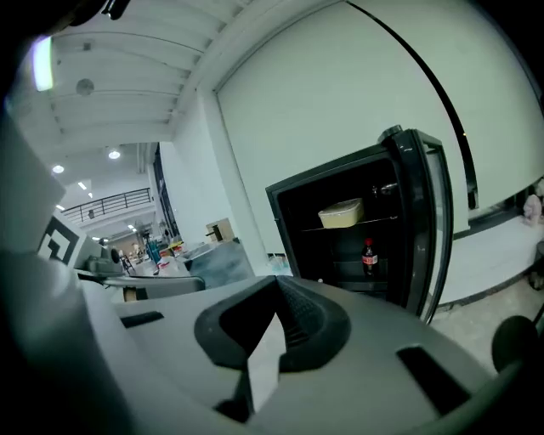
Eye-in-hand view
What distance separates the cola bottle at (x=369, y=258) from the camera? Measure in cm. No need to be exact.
It's roughly 40 centimetres from the lens.
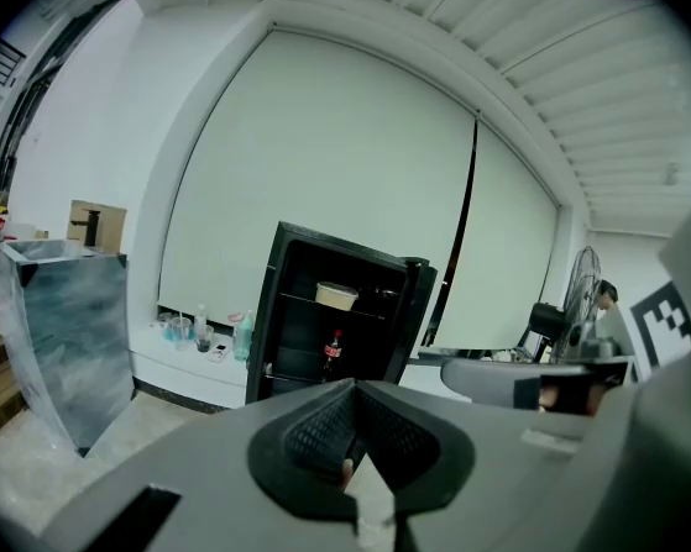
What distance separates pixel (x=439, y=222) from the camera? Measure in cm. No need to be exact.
It's roughly 117 centimetres from the lens.
